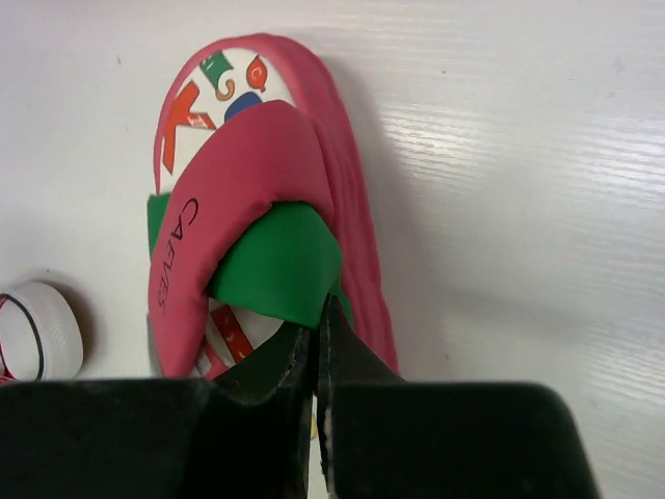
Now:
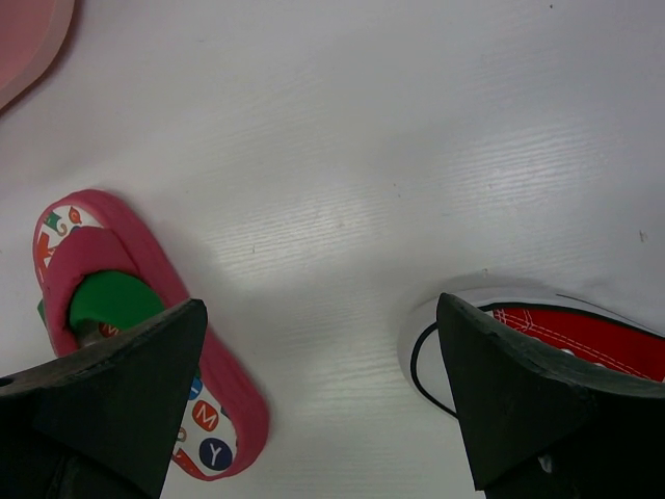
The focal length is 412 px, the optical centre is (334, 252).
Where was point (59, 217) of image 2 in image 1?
[229, 67]
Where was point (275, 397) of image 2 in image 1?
hidden
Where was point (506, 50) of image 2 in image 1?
out of view
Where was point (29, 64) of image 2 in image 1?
out of view
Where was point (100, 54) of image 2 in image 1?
out of view
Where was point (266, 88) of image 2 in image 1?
out of view
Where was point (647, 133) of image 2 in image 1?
out of view
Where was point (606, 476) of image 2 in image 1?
on the gripper
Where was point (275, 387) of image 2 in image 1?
hidden
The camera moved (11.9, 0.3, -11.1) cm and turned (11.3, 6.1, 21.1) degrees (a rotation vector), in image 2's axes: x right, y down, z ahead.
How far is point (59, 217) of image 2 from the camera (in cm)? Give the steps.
In image 1: (229, 67)
Lens distortion: small
With the camera's turn undone = (229, 67) rotated by (-11.3, -6.1, -21.1) degrees = (144, 207)
Shift in x = 144 − 59 = 85 px
Pixels from centre = 144 − 334 = -190 px
Depth = (focal length × move right − pixels from centre × move ahead) ÷ shift = (412 × 11.9 − (-190) × (-11.1)) ÷ 85 = (4902.8 − 2109) ÷ 85 = 2793.8 ÷ 85 = 32.9 cm
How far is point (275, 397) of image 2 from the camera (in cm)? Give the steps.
In image 1: hidden, so can't triangulate
Estimated depth ≈ 31.5 cm
